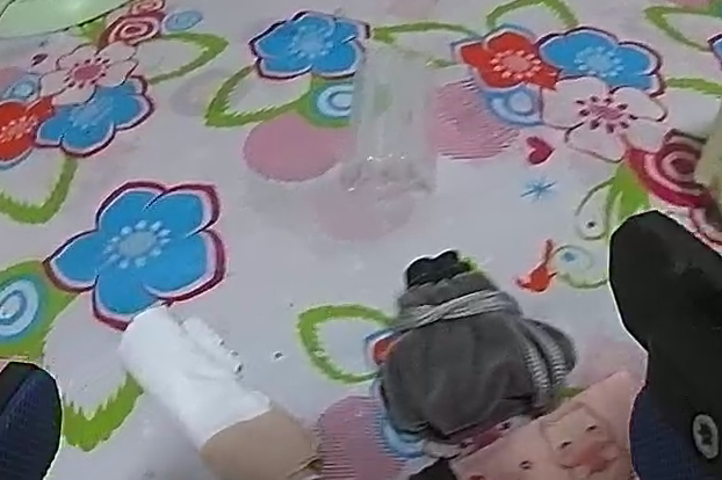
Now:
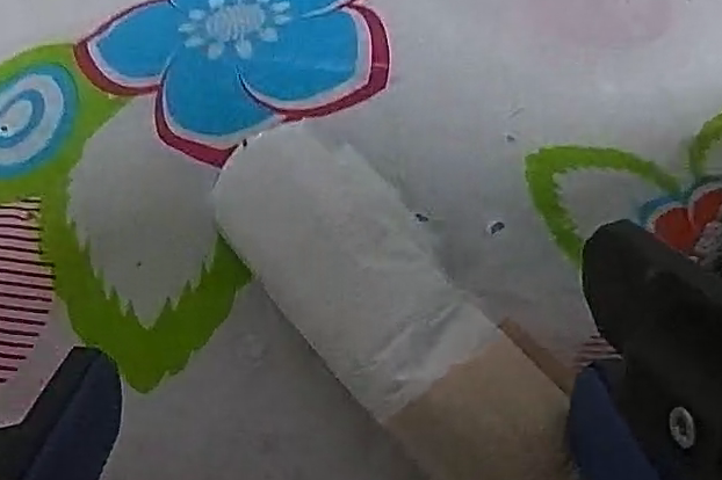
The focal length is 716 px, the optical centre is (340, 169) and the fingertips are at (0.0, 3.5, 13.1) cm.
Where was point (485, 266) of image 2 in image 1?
[267, 376]
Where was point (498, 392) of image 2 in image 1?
[259, 434]
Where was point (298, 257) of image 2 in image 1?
[162, 378]
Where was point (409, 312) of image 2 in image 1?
[215, 400]
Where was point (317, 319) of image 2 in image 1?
[173, 409]
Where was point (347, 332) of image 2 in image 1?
[186, 414]
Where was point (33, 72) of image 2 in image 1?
[18, 279]
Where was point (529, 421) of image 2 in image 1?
[277, 449]
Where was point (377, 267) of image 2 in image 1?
[201, 378]
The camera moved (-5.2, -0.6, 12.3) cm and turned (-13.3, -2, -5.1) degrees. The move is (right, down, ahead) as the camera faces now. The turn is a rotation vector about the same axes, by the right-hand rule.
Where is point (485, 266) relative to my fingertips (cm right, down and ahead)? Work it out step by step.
Same point in image 1: (267, 376)
Lens distortion: small
Corrected for the turn = (267, 376) rotated by (13.3, 2, 5.1) degrees = (284, 198)
Shift in x = 284 - 485 = -201 px
Pixels from centre = 284 - 340 = -56 px
Depth = (focal length × move right - pixels from centre × move ahead) / shift = (716 × (-5.2) - (-56) × 12.3) / (-201) = (-3723.2 - (-688.8)) / (-201) = -3034.4 / (-201) = 15.1 cm
Right of the camera = (x - centre x) × depth / focal length = (485 - 340) × 15.1 / 716 = 3.1 cm
Down from the camera = (y - centre y) × depth / focal length = (266 - 169) × 15.1 / 716 = 2.0 cm
Offset = (right, down, depth) - fingertips = (3.1, 2.0, 15.1) - (0.0, 3.5, 13.1) = (3.1, -1.5, 2.0) cm
Would the fingertips close on that exact spot? no
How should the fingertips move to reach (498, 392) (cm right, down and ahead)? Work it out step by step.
Same point in image 1: (259, 434)
Lens distortion: too large to triangulate
Estimated depth ≈ 11.7 cm
Right of the camera ≈ 2.7 cm
Down from the camera ≈ 3.9 cm
Offset = (right, down, depth) - fingertips = (2.7, 3.9, 11.7) - (0.0, 3.5, 13.1) = (2.7, 0.4, -1.4) cm
Would the fingertips close on that exact spot? maybe
